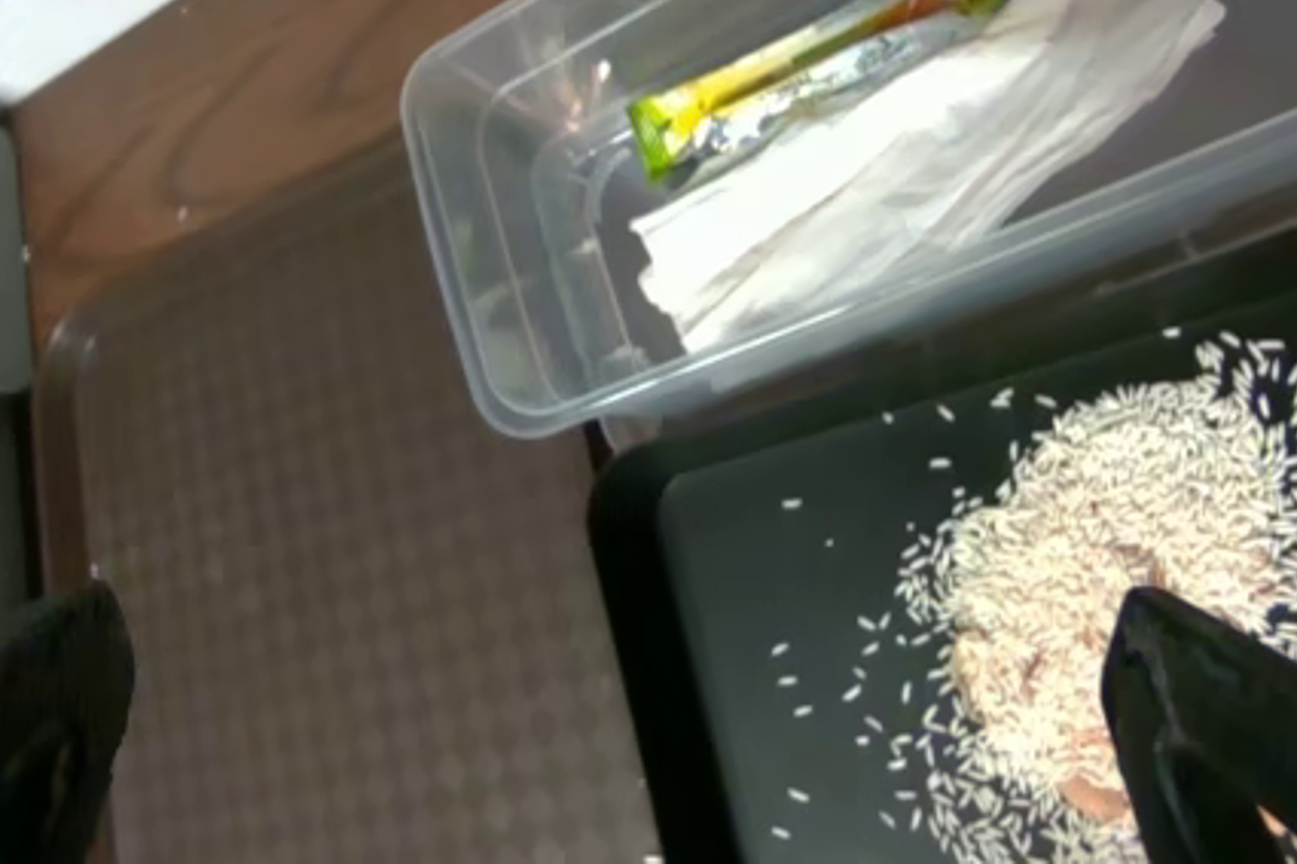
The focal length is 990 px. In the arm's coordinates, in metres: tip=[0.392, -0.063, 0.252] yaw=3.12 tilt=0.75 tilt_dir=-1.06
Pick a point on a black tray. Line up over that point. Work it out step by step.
Black tray: pixel (740, 575)
Spot straight below the gripper: (947, 563)
Gap right in the image ≈ -0.071 m
Gap up in the image ≈ -0.007 m
Image right, in the arm's axes = (cos(yaw), sin(yaw)) = (cos(3.12), sin(3.12)) = (-1.000, 0.022)
Image up, in the arm's axes = (-sin(yaw), cos(yaw)) = (-0.022, -1.000)
Move = gap right × image right + gap up × image up = -0.071 × (-1.000, 0.022) + (-0.007) × (-0.022, -1.000) = (0.071, 0.005) m
New position = tip + move = (0.392, -0.063) + (0.071, 0.005) = (0.463, -0.058) m
Distance to move = √(0.071² + 0.005²) = 0.071 m
Lined up before moving (within 0.02 m)? 0.071 ≥ 0.02, so no
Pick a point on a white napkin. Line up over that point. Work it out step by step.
White napkin: pixel (880, 181)
Spot straight below the gripper: (947, 563)
Gap right in the image ≈ -0.013 m
Gap up in the image ≈ 0.128 m
Image right, in the arm's axes = (cos(yaw), sin(yaw)) = (cos(3.12), sin(3.12)) = (-1.000, 0.022)
Image up, in the arm's axes = (-sin(yaw), cos(yaw)) = (-0.022, -1.000)
Move = gap right × image right + gap up × image up = -0.013 × (-1.000, 0.022) + 0.128 × (-0.022, -1.000) = (0.010, -0.128) m
New position = tip + move = (0.392, -0.063) + (0.010, -0.128) = (0.402, -0.191) m
Distance to move = √(0.010² + (-0.128)²) = 0.128 m
Lined up before moving (within 0.02 m)? 0.128 ≥ 0.02, so no
